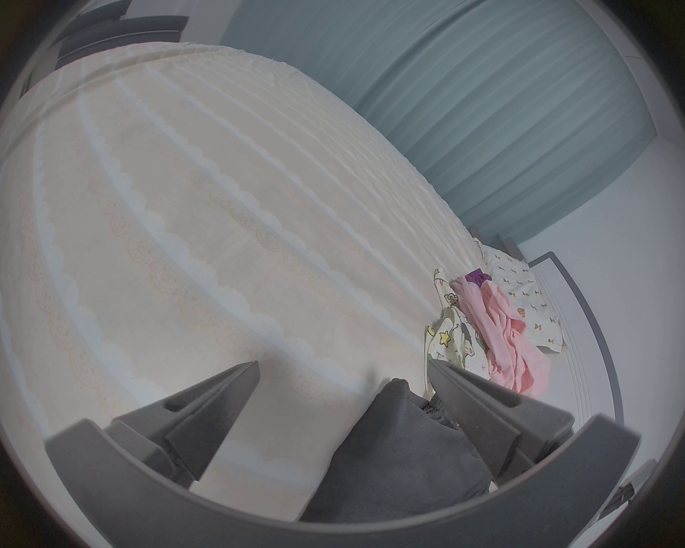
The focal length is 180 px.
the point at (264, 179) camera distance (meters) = 0.178
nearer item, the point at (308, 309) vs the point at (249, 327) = point at (249, 327)
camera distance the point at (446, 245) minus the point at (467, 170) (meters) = -0.552
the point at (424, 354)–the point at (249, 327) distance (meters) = 0.199
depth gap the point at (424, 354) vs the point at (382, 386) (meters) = 0.056
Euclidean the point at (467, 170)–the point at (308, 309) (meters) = 1.476
